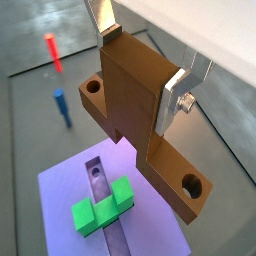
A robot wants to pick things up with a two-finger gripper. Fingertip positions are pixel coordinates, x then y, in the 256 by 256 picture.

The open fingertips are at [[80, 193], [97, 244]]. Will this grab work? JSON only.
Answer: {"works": true}

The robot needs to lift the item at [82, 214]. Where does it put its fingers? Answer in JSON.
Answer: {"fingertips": [[91, 188], [107, 234]]}

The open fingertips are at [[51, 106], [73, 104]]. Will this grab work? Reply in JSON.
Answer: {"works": true}

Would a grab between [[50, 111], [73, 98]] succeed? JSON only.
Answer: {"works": true}

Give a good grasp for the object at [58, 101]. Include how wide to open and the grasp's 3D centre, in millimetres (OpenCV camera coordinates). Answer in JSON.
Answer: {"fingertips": [[53, 108], [70, 99]], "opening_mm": 43, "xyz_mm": [-162, -48, 401]}

